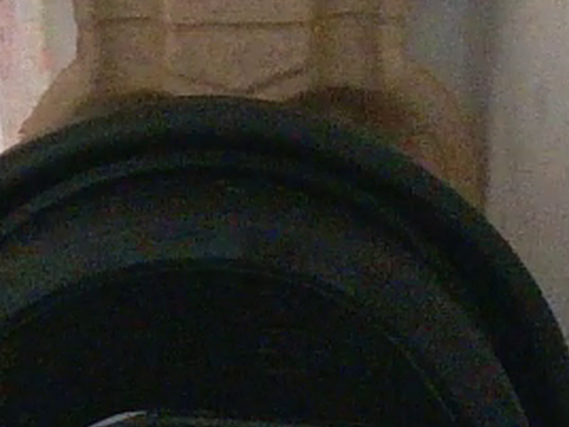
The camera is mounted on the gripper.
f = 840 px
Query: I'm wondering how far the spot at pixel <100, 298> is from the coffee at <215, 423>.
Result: 16 mm.
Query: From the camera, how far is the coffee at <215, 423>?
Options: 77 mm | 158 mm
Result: 77 mm
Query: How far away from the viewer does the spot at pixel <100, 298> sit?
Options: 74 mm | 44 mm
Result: 74 mm
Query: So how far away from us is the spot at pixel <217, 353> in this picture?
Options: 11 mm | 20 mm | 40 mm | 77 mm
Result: 77 mm
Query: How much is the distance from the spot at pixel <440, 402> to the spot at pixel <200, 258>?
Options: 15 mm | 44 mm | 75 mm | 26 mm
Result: 26 mm
